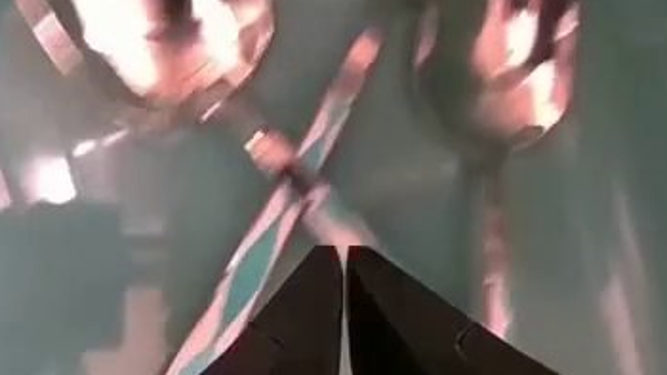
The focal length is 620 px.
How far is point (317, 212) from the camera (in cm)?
14.2
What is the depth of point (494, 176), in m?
0.147
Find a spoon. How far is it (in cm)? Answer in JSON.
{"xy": [143, 4], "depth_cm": 12.8}
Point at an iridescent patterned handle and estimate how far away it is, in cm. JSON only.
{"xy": [330, 217], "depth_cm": 14.3}
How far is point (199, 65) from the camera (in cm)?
13.2
